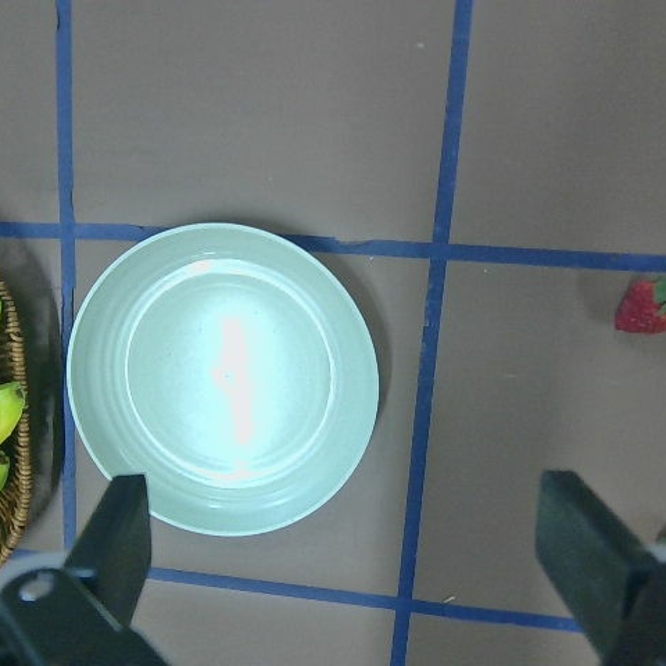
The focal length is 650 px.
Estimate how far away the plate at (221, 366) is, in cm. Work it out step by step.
True size ≈ 19.5 cm
Opposite edges: (100, 278), (348, 478)
Apparent size = sqrt((348 - 100)^2 + (478 - 278)^2) = 319 px
Depth = focal length * true size / apparent size = 650 * 19.5 / 319 = 39.7 cm
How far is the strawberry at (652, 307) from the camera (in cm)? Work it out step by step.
True size ≈ 3.0 cm
Opposite edges: (652, 280), (652, 333)
Apparent size = 333 - 280 = 53 px
Depth = focal length * true size / apparent size = 650 * 3.0 / 53 = 36.8 cm
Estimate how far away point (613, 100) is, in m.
0.361
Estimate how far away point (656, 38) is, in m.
0.352
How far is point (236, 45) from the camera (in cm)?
38.4
